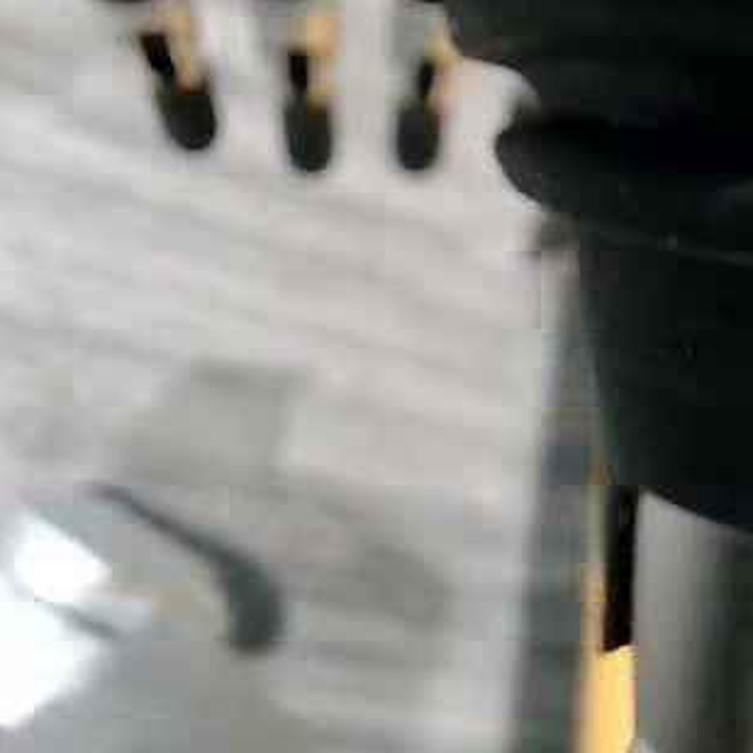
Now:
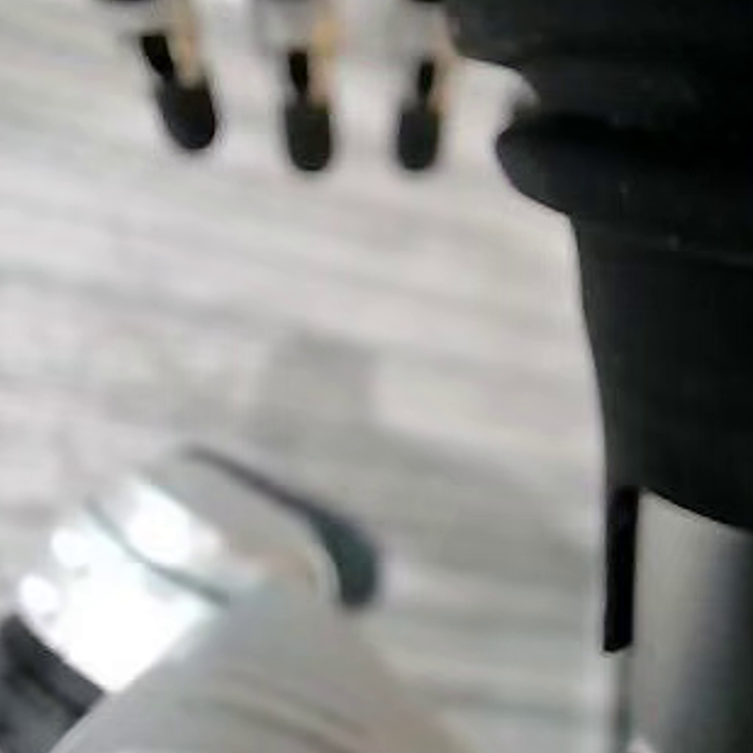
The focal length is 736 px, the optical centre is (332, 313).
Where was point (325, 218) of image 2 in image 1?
[245, 246]
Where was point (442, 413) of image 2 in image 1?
[349, 447]
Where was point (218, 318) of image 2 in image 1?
[128, 347]
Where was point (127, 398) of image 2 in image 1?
[29, 427]
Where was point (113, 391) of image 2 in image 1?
[14, 419]
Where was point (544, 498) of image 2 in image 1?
[444, 533]
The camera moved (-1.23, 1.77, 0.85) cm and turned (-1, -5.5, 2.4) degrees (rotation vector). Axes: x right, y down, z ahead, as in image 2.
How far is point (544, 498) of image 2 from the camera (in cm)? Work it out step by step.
In image 1: (444, 533)
Lens distortion: small
With the camera's turn undone = (444, 533) rotated by (1, 5.5, -2.4) degrees = (526, 517)
Disparity in y = 517 − 498 = 19 px
Pixels from centre = 517 − 313 = 204 px
Depth = (focal length × move down − pixels from centre × move ahead) ÷ disparity = (736 × 1.77 − 204 × 0.85) ÷ 19 = (1302.72 − 173.4) ÷ 19 = 1129.32 ÷ 19 = 59.4 cm
